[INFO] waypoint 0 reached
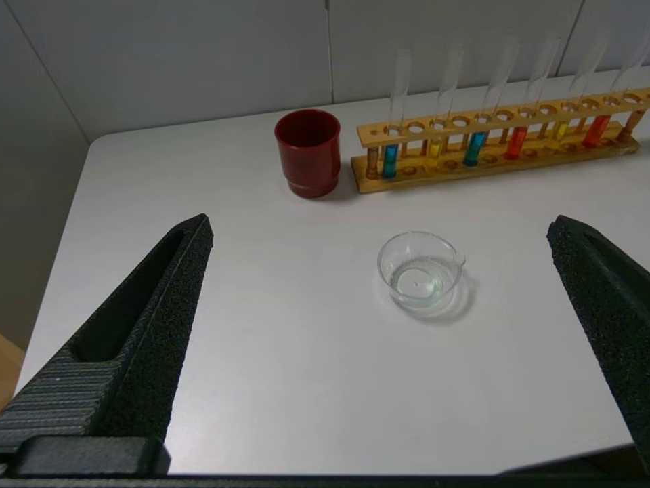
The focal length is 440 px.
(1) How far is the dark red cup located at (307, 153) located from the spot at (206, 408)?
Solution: 0.294 m
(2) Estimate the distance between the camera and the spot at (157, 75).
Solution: 0.656 m
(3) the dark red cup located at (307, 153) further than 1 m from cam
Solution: No
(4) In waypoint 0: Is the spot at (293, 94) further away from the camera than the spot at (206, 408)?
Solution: Yes
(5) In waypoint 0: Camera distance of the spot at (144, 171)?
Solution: 0.640 m
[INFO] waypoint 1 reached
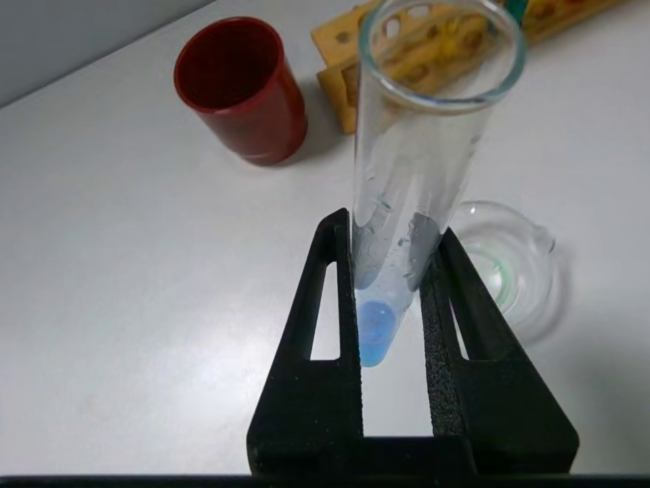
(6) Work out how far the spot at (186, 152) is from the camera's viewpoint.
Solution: 0.410 m
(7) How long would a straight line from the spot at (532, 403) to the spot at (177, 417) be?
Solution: 0.318 m
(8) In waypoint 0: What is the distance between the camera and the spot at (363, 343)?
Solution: 0.447 m
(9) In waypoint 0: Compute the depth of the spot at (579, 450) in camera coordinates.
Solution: 0.368 m
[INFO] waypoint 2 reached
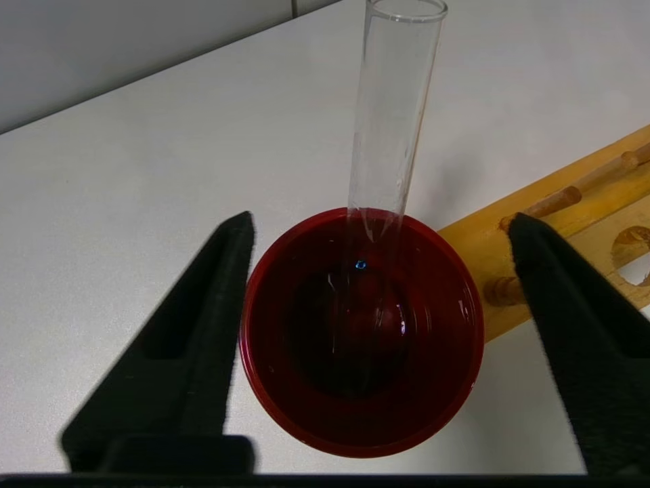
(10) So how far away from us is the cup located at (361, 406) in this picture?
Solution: 0.167 m
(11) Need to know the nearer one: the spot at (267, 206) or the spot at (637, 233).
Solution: The spot at (637, 233)
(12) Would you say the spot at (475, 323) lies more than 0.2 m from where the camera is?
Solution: No
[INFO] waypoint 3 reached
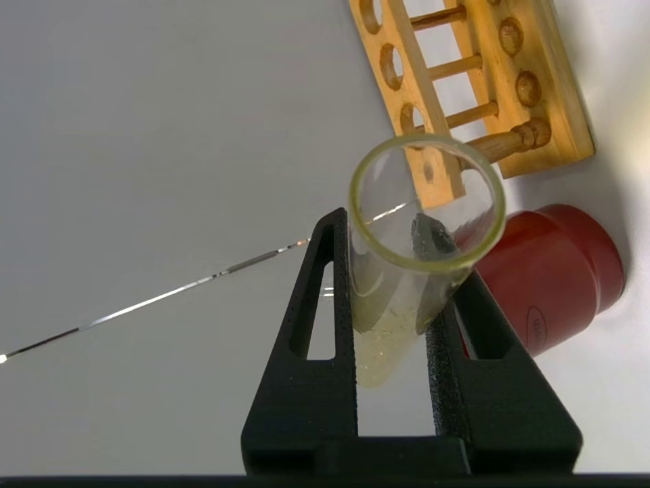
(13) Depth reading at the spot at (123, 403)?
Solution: 0.390 m
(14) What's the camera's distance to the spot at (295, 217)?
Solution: 0.414 m
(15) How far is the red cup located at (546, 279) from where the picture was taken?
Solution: 0.215 m
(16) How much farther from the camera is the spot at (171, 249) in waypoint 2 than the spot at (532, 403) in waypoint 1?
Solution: 0.172 m
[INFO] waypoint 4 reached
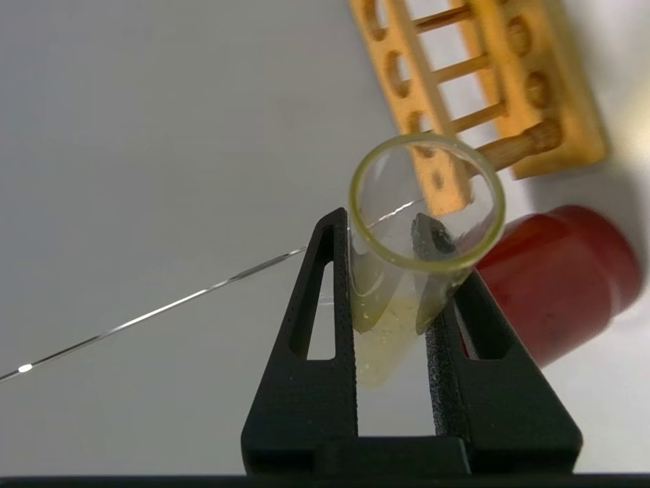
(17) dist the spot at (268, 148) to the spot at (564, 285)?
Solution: 0.280 m
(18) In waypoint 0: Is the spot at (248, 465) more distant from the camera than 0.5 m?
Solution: No
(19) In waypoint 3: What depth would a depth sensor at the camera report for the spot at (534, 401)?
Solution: 0.071 m
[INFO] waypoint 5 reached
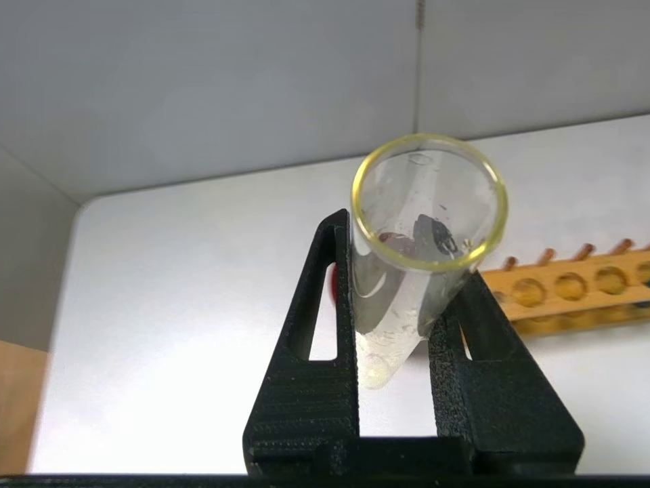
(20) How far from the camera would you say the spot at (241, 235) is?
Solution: 0.469 m
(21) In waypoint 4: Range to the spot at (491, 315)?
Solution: 0.090 m
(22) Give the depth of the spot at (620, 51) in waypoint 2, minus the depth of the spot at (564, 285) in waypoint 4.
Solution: 0.059 m
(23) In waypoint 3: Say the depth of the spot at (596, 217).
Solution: 0.236 m
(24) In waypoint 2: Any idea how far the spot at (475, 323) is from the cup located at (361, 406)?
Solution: 0.056 m
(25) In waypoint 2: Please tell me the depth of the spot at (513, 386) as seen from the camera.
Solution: 0.229 m
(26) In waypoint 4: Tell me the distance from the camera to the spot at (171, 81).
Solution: 0.389 m
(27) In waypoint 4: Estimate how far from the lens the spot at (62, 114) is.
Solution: 0.375 m
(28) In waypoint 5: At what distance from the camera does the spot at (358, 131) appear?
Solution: 0.454 m
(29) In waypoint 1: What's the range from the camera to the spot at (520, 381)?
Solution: 0.074 m
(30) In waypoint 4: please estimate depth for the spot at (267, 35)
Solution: 0.402 m
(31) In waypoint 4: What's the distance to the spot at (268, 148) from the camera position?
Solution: 0.405 m
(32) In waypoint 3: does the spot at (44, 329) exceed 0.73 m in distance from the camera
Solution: No
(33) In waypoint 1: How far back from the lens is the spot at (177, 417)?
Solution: 0.334 m
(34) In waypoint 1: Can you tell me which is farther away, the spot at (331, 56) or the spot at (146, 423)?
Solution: The spot at (146, 423)
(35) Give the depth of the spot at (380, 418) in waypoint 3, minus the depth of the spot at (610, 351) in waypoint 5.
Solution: 0.070 m
